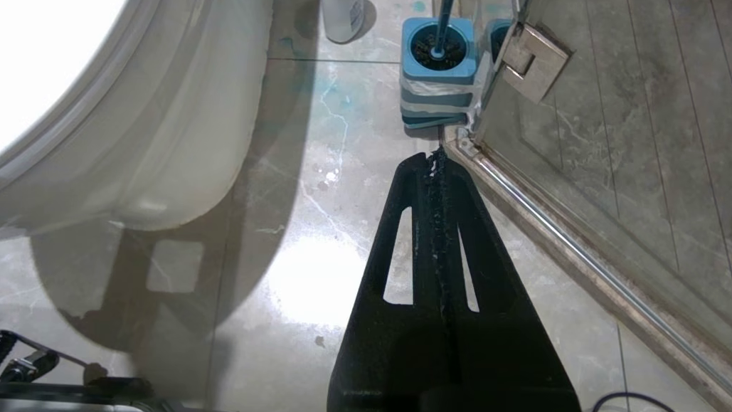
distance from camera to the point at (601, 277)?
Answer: approx. 24.6 inches
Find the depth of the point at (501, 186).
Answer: approx. 26.3 inches
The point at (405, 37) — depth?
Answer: approx. 25.1 inches
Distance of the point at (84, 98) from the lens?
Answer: approx. 10.2 inches
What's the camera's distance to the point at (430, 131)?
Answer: approx. 29.2 inches
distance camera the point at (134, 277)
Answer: approx. 27.6 inches
